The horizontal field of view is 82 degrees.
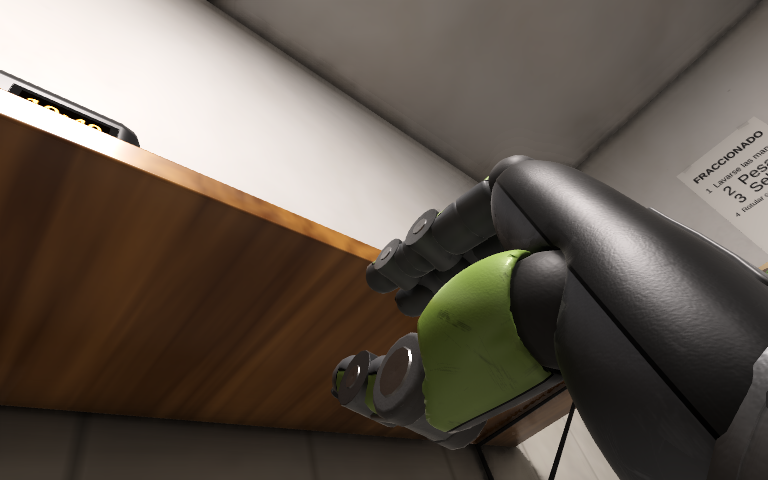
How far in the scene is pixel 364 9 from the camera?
1319mm

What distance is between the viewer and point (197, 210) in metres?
0.235

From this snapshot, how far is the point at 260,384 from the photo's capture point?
366 millimetres

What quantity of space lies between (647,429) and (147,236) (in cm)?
24.1

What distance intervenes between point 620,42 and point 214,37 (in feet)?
4.650

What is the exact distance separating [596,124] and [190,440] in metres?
1.958

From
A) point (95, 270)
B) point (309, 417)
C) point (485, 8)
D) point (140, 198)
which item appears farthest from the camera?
point (485, 8)

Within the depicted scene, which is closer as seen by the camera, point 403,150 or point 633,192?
point 403,150

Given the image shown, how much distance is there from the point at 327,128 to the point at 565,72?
3.393 feet

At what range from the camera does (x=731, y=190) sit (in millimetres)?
1543

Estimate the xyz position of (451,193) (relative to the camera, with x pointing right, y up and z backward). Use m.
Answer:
(0.227, 0.156, -1.498)

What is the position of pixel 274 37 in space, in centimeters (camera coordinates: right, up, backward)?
(-32.1, 59.3, -130.6)

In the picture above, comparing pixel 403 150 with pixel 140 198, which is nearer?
pixel 140 198

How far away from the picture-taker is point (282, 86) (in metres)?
1.123

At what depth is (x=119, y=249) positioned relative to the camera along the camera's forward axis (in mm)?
238

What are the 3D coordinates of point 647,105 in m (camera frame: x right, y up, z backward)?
(1.107, 0.565, -1.874)

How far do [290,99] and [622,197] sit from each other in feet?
3.584

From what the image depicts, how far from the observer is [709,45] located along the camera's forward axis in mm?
1755

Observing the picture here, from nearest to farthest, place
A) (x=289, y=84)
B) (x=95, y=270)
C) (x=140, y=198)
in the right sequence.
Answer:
(x=140, y=198) → (x=95, y=270) → (x=289, y=84)

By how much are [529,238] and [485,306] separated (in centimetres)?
2.1

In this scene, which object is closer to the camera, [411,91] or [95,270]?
[95,270]

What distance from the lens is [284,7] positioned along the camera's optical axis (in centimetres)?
125.9

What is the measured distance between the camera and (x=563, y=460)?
2.451ft
